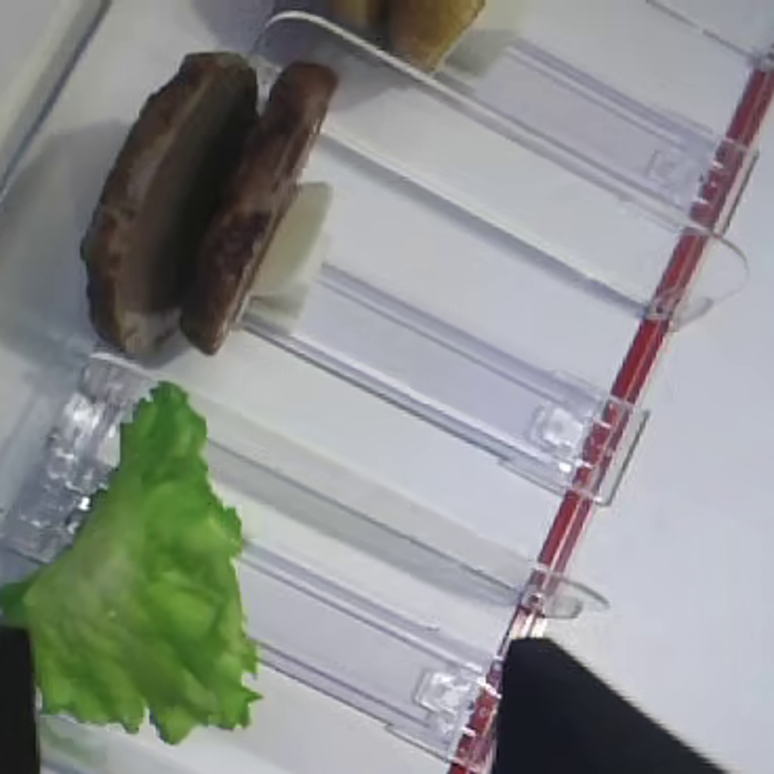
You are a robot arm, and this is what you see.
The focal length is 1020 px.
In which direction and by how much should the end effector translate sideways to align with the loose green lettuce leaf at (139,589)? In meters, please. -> 0.036 left
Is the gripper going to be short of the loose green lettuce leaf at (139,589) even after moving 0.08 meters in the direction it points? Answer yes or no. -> yes
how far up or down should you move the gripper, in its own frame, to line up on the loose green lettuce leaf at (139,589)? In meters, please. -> 0.060 down
